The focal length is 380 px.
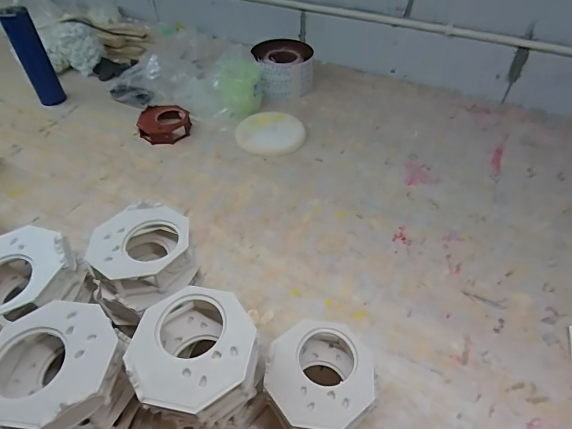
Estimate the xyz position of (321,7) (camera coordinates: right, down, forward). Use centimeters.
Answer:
(10.6, -62.0, 113.6)

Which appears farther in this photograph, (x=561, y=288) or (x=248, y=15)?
(x=248, y=15)

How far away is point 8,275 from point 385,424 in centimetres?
50.8

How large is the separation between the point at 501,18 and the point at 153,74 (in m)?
0.88

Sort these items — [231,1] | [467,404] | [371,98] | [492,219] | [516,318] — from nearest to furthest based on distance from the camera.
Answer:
1. [467,404]
2. [516,318]
3. [492,219]
4. [371,98]
5. [231,1]

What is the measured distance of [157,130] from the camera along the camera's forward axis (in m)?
0.88

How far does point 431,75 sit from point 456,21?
16.0 centimetres

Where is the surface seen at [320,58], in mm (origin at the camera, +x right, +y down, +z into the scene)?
(112, -505, 1233)

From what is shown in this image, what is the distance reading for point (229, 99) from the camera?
3.054 ft

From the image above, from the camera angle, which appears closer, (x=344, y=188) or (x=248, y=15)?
(x=344, y=188)

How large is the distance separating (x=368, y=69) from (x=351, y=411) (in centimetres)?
104.1

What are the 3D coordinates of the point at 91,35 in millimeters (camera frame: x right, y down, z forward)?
(-568, -522, 1109)

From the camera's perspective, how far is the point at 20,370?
0.39m

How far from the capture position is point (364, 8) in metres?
1.07

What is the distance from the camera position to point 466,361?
54.1 centimetres

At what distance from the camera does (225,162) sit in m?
0.85

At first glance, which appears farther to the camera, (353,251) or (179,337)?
(353,251)

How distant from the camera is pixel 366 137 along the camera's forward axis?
91.0 cm

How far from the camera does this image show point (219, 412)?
38.3 centimetres

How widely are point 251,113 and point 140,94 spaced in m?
0.31

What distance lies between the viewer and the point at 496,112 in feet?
3.38

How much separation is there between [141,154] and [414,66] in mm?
804

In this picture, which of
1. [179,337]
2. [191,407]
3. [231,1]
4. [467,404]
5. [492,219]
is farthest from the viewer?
[231,1]
